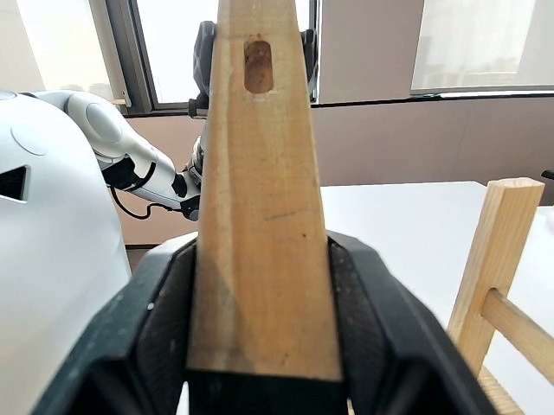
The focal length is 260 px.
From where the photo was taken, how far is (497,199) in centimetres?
19.9

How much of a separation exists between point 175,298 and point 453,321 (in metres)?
0.264

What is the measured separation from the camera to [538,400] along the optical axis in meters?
0.262

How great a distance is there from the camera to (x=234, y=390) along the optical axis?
66mm

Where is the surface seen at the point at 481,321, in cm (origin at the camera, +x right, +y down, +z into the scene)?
(17.4, 8.2, 21.5)

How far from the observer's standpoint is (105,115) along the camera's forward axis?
314mm

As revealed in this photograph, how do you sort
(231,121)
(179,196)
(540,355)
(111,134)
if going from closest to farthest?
(231,121)
(540,355)
(111,134)
(179,196)

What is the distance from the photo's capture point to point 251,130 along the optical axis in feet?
0.324

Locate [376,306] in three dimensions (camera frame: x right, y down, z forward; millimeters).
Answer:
(23, 18, 57)

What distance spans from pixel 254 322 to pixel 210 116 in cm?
7.9

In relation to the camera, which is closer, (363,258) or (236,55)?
(363,258)

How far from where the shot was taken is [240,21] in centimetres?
11.6

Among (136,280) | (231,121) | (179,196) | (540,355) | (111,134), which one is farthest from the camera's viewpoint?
(179,196)

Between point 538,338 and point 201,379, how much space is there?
0.222 metres

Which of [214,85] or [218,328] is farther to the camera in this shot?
[214,85]

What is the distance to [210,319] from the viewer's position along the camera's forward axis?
0.073 m

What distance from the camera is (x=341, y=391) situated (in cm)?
6.7

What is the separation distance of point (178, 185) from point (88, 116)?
159 mm

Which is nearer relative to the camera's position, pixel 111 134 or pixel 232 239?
pixel 232 239

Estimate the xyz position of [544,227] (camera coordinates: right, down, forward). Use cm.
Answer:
(58.3, 1.2, 55.2)

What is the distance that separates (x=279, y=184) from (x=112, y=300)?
0.190ft

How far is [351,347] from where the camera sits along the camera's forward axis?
0.211 feet
